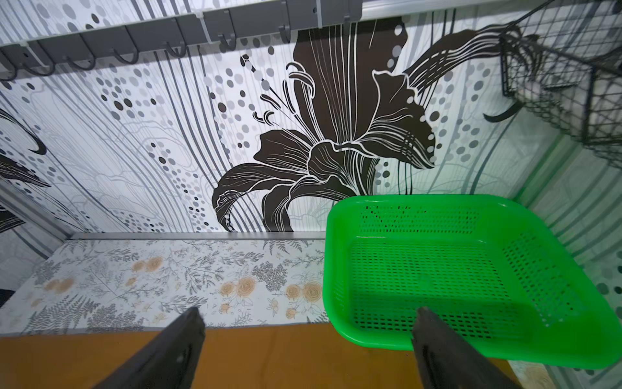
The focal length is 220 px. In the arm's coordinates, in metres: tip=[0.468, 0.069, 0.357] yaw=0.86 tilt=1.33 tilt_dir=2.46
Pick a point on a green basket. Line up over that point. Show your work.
Green basket: pixel (332, 262)
Going straight down, the gripper lands: below the picture
Error right in the picture ≈ 0.013 m
Error up in the picture ≈ 0.178 m
Picture right, in the arm's axes = (cos(yaw), sin(yaw)) = (cos(0.86), sin(0.86)) = (0.652, 0.758)
Picture up, in the arm's axes = (-sin(yaw), cos(yaw)) = (-0.758, 0.652)
Move = error right × picture right + error up × picture up = 0.013 × (0.652, 0.758) + 0.178 × (-0.758, 0.652) = (-0.126, 0.126) m
New position = tip + move = (0.468, 0.069) + (-0.126, 0.126) = (0.342, 0.195) m
Distance to move = √((-0.126)² + 0.126²) = 0.178 m
Already lined up (within 0.02 m)? 0.178 ≥ 0.02, so no
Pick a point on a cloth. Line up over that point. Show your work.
Cloth: pixel (286, 357)
Going straight down, the gripper lands: below the picture
Error right in the picture ≈ -0.079 m
Error up in the picture ≈ 0.076 m
Picture right, in the arm's axes = (cos(yaw), sin(yaw)) = (cos(0.86), sin(0.86)) = (0.652, 0.758)
Picture up, in the arm's axes = (-sin(yaw), cos(yaw)) = (-0.758, 0.652)
Move = error right × picture right + error up × picture up = -0.079 × (0.652, 0.758) + 0.076 × (-0.758, 0.652) = (-0.109, -0.010) m
New position = tip + move = (0.468, 0.069) + (-0.109, -0.010) = (0.359, 0.059) m
Distance to move = √((-0.109)² + (-0.010)²) = 0.109 m
Already lined up (within 0.02 m)? 0.109 ≥ 0.02, so no
